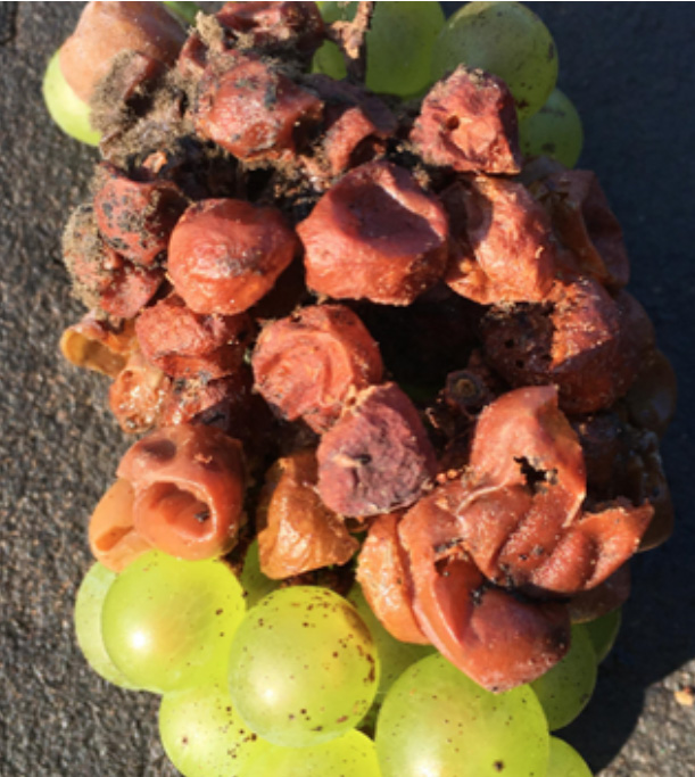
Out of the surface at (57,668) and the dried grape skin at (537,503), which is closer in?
the dried grape skin at (537,503)
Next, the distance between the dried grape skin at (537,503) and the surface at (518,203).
0.032m
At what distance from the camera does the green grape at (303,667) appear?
0.128m
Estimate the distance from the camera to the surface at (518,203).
0.127m
